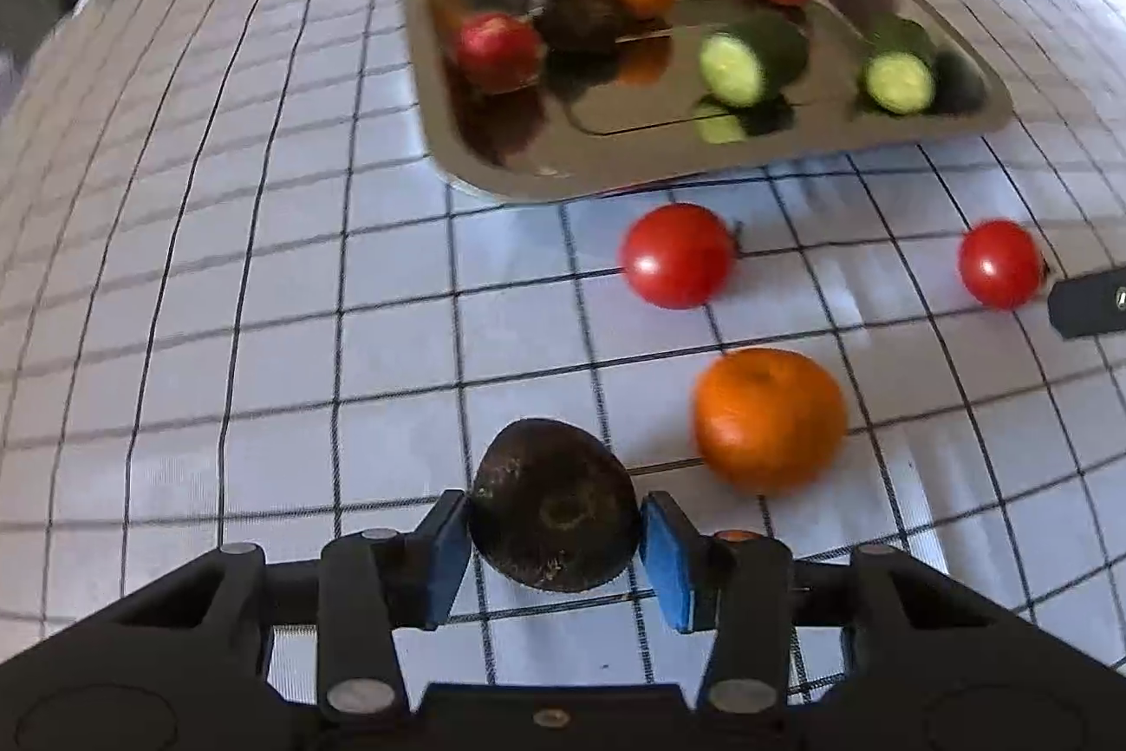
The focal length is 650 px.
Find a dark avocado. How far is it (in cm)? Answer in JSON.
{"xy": [555, 507], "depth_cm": 14.2}
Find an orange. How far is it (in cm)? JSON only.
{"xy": [766, 409], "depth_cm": 15.7}
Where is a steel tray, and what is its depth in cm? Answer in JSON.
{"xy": [598, 123], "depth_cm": 25.7}
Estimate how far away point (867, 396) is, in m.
0.191
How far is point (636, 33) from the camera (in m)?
0.289
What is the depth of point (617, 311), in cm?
21.1
